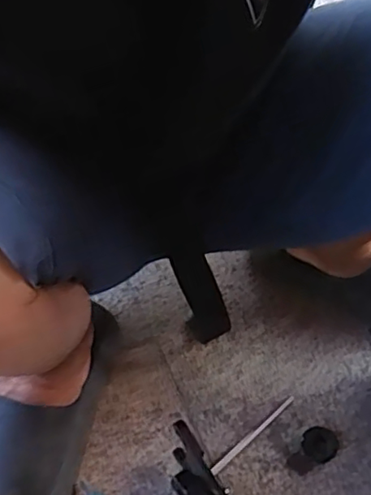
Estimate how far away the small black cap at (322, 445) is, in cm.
52.2
